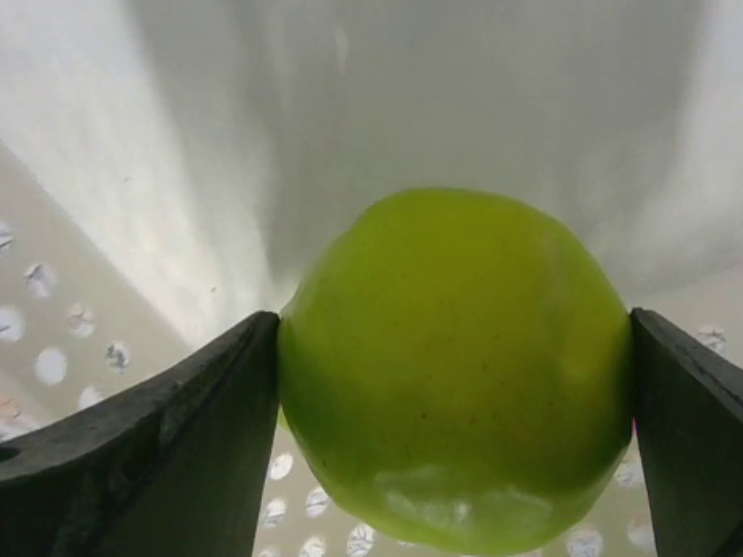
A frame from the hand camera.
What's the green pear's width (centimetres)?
6 cm
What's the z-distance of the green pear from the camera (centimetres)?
11 cm
